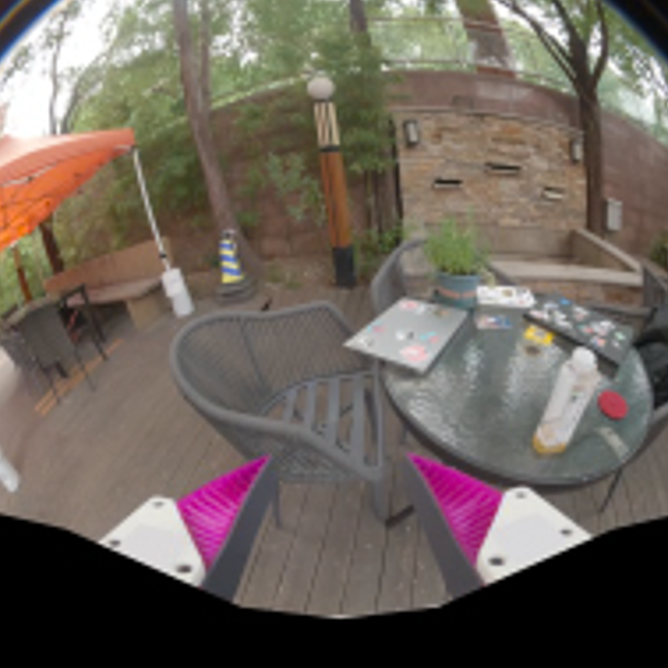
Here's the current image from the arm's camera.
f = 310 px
The point at (581, 192) closer than the point at (496, 454)?
Answer: no
Distance of the pale bottle from the lens?
Answer: 1.1 ft
